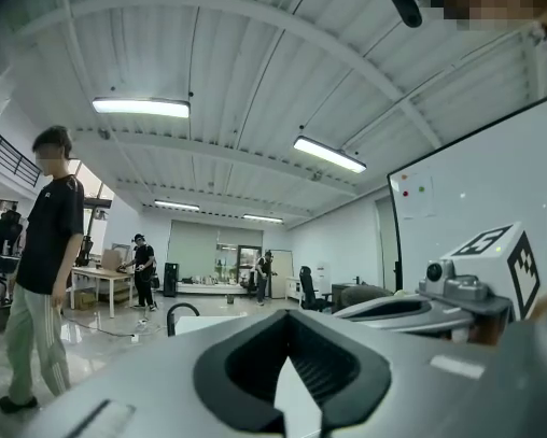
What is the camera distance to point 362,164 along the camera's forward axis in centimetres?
201.5

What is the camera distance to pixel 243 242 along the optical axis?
15.684 feet

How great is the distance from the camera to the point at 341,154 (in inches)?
74.04

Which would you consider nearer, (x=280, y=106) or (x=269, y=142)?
(x=280, y=106)

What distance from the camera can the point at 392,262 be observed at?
262.2 cm

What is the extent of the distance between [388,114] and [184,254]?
5.249 m

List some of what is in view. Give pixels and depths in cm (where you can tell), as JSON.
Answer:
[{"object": "standing person", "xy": [43, 272]}, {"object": "black faucet", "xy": [171, 320], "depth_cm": 78.3}]

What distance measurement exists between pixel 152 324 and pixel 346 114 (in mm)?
4037

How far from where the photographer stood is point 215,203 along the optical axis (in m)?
4.015

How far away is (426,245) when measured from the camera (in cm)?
59.5

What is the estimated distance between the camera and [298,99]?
1528 millimetres

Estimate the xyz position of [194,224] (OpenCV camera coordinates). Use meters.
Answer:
(-2.330, 0.132, 4.588)

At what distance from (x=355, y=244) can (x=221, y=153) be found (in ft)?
10.692

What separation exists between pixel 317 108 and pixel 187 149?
1.733 meters

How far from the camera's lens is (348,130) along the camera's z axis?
1845mm

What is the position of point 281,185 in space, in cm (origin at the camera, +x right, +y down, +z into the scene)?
(16.5, -70.5, 340.4)

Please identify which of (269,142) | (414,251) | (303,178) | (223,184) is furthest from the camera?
(223,184)

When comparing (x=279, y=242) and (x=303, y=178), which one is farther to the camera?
(x=279, y=242)
